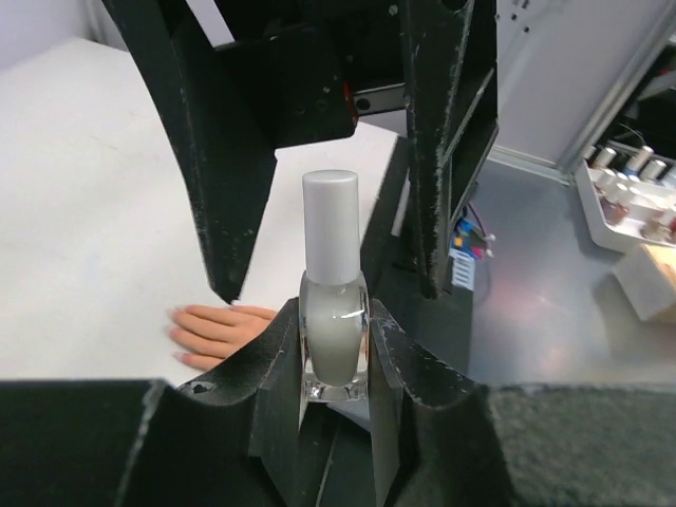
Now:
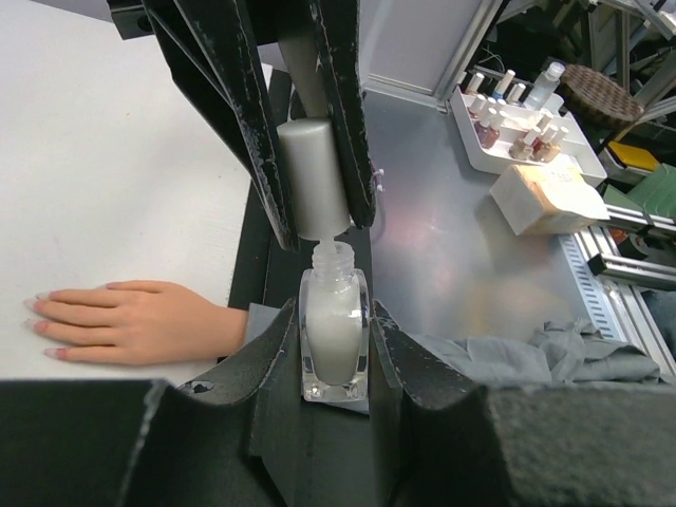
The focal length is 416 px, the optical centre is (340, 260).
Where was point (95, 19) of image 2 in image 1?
hidden
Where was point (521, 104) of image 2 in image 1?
[658, 181]
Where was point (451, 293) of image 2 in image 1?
[557, 370]
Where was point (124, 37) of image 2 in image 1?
moved
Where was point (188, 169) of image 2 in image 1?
hidden
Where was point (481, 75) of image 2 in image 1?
[611, 150]
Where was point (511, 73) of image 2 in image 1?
[648, 149]
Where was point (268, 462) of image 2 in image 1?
on the gripper
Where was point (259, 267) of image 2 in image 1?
hidden
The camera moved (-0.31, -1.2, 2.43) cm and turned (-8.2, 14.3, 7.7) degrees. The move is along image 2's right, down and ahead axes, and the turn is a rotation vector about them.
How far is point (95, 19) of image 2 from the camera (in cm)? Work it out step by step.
In image 1: hidden, so can't triangulate
Estimated depth ~ 66.9 cm
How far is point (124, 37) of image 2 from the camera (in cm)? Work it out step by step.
In image 1: it moved, so can't triangulate
Estimated depth ~ 13.6 cm
